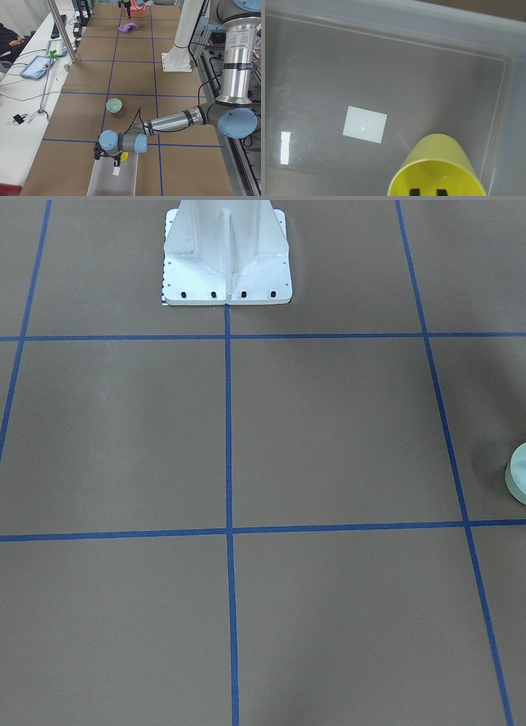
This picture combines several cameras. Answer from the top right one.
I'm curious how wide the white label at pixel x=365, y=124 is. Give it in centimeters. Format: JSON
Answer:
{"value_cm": 4.5}
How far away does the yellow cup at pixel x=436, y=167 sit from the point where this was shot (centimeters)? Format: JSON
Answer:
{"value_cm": 24.0}
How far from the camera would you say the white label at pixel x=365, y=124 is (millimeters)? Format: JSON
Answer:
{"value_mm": 248}
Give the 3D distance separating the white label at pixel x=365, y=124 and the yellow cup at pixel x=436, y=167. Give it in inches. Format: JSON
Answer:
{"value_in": 3.7}
